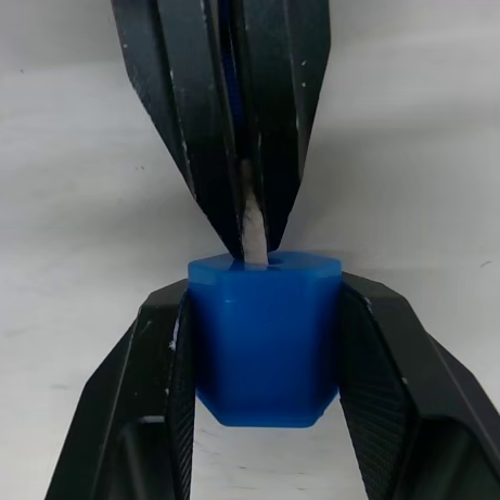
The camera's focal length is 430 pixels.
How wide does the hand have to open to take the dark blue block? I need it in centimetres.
2.6cm
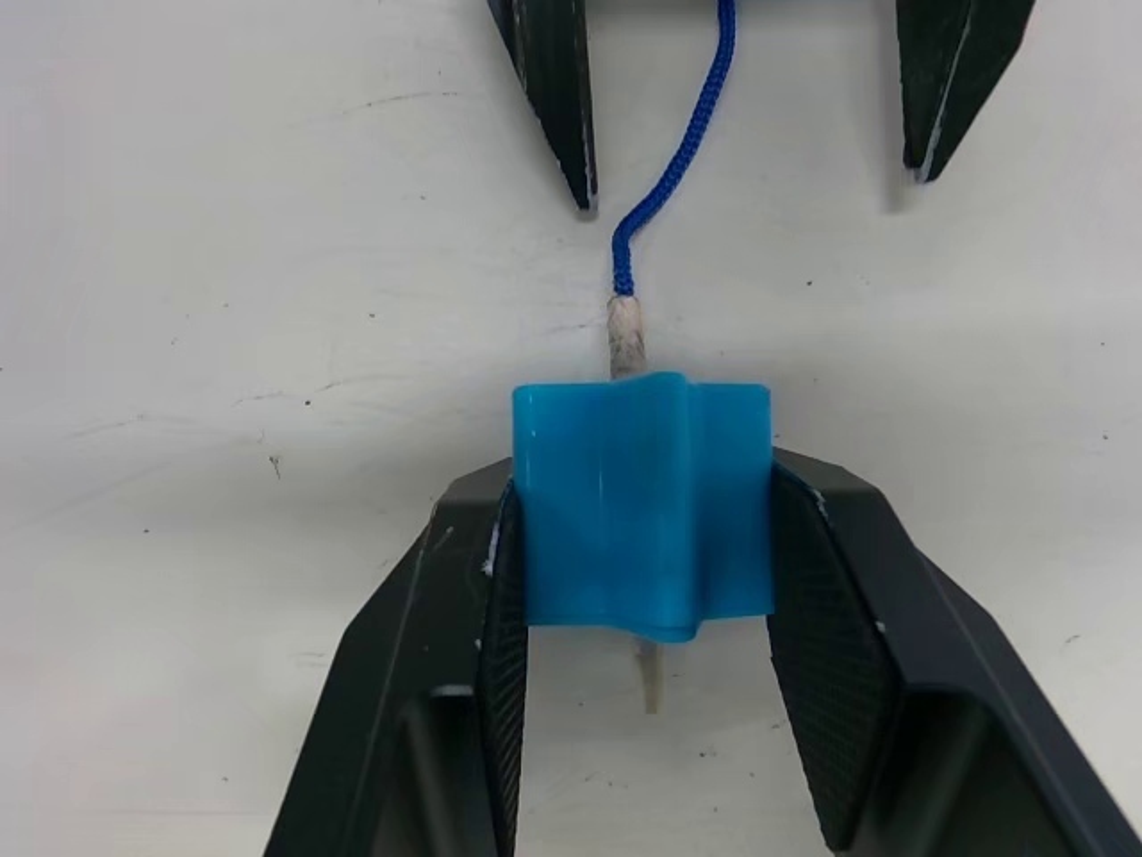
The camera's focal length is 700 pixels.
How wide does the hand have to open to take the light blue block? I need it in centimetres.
2.9cm
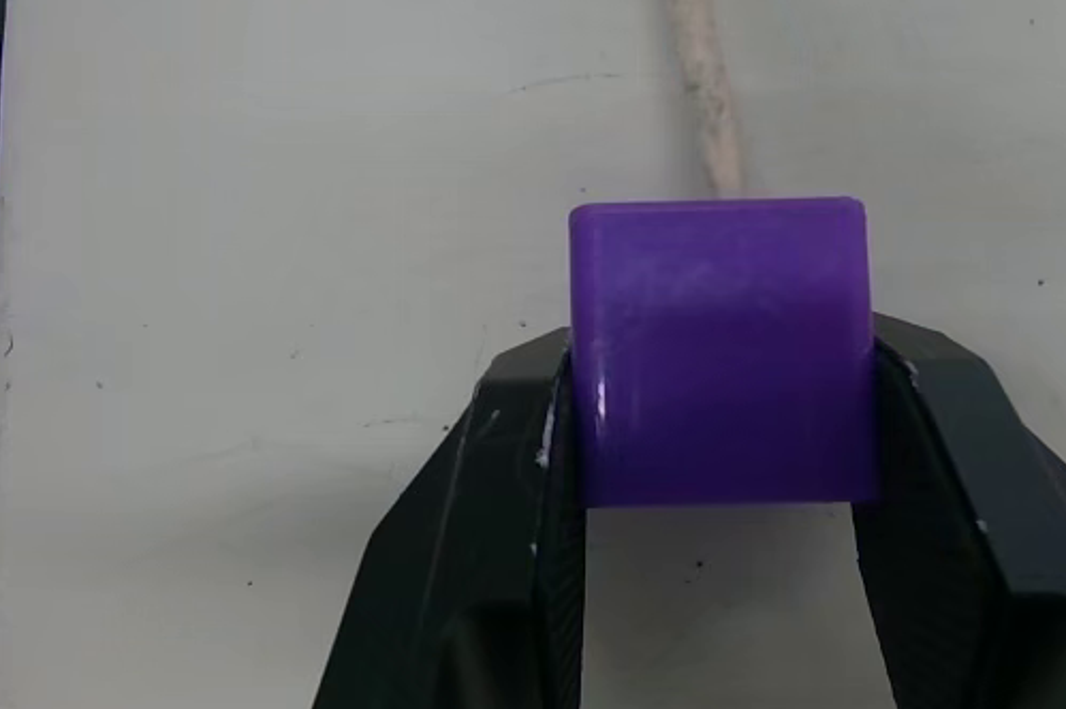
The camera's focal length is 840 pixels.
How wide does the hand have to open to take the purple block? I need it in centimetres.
2.9cm
